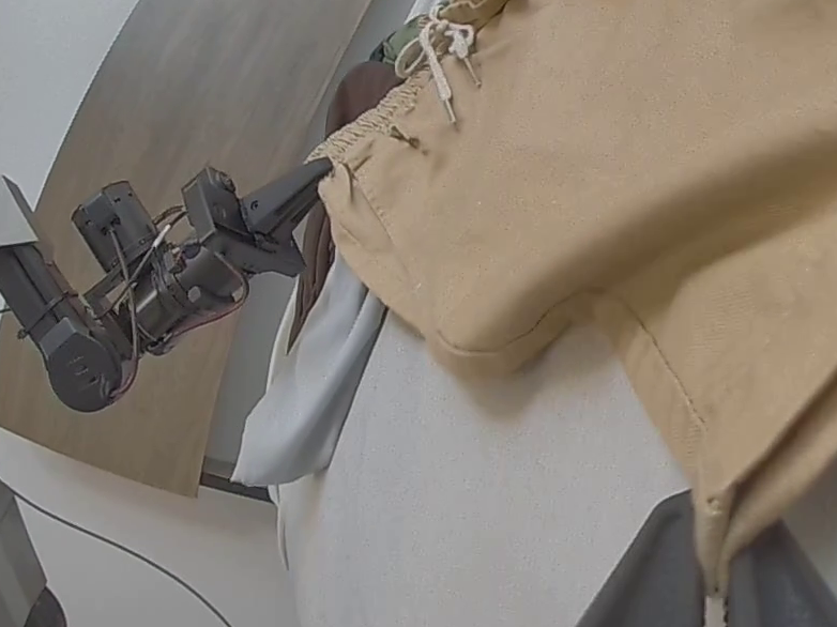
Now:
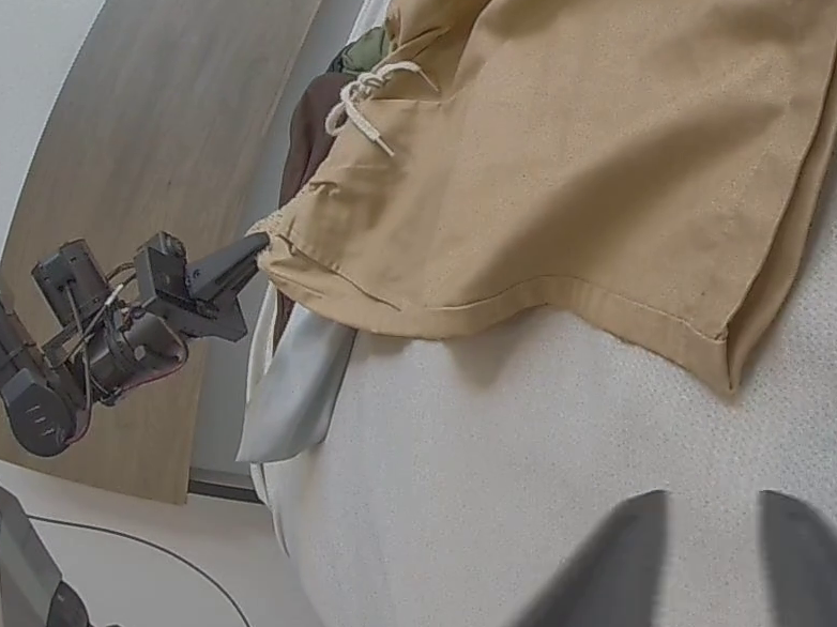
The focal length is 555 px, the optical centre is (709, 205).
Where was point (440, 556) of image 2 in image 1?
out of view
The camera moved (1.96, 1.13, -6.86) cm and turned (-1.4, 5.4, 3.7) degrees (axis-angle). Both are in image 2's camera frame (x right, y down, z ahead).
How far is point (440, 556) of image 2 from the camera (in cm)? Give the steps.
Same point in image 1: out of view, so can't triangulate
Depth by eye ~ 21.3 cm
